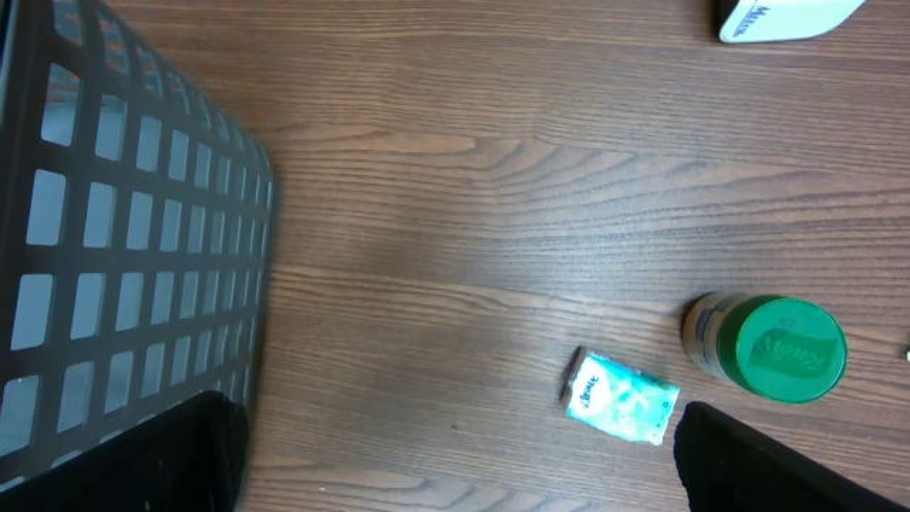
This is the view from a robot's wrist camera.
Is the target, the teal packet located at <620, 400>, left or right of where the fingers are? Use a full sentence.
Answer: Relative to my fingers, the teal packet located at <620, 400> is on my right.
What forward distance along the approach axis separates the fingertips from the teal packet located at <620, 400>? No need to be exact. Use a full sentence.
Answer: Only counting the approach direction, the teal packet located at <620, 400> is forward of the fingertip plane by 19 cm.
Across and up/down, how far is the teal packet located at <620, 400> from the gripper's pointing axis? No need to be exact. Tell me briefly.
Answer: The gripper should go 12 cm right and 17 cm down.
